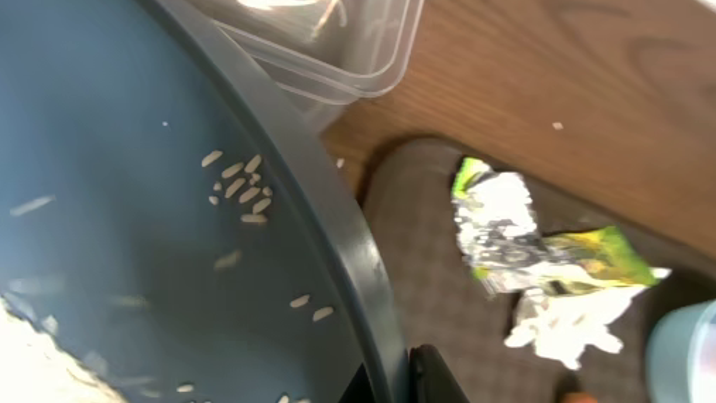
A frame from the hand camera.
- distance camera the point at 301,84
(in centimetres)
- 19.9 cm
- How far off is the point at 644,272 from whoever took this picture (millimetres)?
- 299 mm
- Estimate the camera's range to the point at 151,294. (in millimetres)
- 132 mm
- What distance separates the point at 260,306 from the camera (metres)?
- 0.116 m
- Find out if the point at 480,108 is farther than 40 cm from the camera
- nope
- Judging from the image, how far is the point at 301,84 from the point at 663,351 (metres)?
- 0.327 m
